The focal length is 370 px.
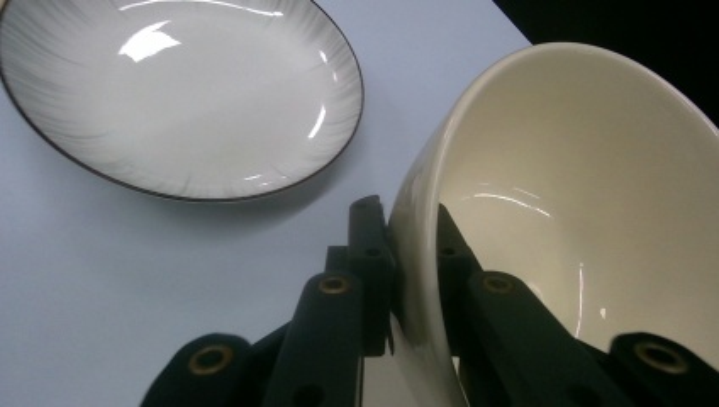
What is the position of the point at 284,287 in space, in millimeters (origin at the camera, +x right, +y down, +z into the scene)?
(-40, 44, 196)

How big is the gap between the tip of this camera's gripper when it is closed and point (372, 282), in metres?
0.039

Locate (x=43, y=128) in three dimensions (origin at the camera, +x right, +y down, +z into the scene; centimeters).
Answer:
(-13.5, -3.2, 15.6)

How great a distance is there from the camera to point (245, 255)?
196 millimetres

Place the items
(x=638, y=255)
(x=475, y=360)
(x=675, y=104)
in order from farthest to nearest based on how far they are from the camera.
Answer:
(x=638, y=255), (x=675, y=104), (x=475, y=360)

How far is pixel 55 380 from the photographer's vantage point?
0.147 meters

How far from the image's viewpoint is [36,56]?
177mm

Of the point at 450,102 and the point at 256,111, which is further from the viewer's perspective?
the point at 450,102

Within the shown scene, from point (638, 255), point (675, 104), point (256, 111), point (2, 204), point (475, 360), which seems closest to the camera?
point (475, 360)

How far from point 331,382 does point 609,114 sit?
107 mm

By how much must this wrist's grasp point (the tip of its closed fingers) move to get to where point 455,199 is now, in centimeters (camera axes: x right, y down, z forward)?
(2.6, -0.9, 2.5)

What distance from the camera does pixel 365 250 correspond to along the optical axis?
0.078 metres

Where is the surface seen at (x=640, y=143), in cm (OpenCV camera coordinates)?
(8.2, -1.8, 10.7)

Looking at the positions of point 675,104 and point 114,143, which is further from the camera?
point 114,143

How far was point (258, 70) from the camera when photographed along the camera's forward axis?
9.57 inches

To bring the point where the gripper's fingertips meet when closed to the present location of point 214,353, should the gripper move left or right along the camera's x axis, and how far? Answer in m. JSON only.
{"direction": "left", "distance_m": 0.033}

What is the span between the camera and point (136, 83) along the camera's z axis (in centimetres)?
20.7

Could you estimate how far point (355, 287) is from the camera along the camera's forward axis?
0.068 metres

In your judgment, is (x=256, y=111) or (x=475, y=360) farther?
(x=256, y=111)

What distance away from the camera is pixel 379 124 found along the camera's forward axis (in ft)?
0.882

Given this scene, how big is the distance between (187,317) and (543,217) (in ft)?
0.536

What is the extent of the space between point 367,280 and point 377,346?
0.015 meters

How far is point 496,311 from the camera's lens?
0.197 ft

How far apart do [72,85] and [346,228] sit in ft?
0.533

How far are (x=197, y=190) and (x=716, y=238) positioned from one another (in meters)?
0.197

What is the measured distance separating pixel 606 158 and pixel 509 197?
0.034m

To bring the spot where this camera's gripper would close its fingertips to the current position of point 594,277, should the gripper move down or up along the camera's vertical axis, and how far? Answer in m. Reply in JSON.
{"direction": "down", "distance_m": 0.019}
